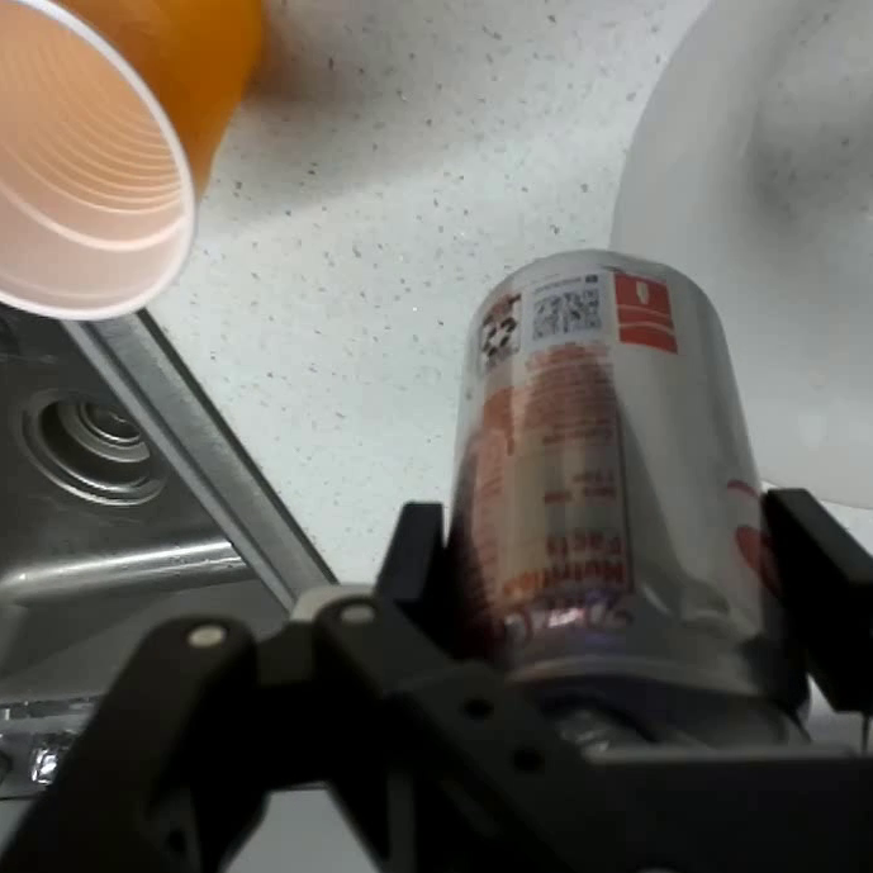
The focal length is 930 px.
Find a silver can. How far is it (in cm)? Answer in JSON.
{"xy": [611, 553], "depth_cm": 13.5}
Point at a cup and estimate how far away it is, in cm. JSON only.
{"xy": [32, 112], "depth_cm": 25.9}
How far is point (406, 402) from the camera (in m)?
0.432
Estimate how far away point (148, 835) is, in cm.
8.6
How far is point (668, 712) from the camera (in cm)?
12.2
